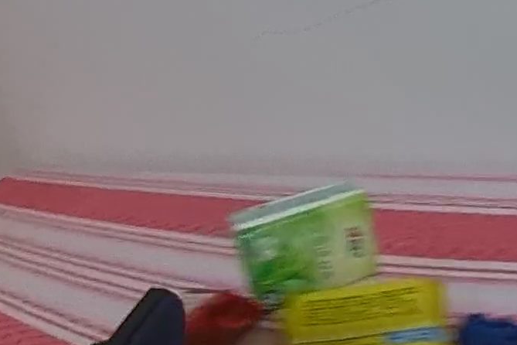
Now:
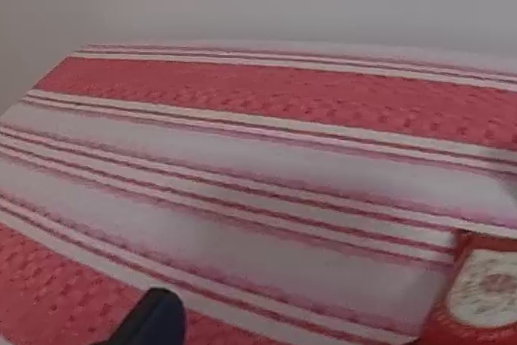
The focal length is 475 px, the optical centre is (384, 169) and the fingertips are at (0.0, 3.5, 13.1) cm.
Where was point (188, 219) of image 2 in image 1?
[95, 296]
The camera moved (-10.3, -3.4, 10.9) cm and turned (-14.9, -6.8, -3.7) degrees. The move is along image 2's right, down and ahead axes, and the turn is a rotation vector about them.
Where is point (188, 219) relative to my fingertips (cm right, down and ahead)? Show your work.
Same point in image 1: (95, 296)
Lens distortion: too large to triangulate
Depth by eye: about 23.1 cm
Right of the camera: about -10.2 cm
Down from the camera: about 2.6 cm
Offset = (right, down, depth) - fingertips = (-10.2, 2.6, 23.1) - (0.0, 3.5, 13.1) = (-10.2, -0.9, 10.0) cm
Between the fingers? no
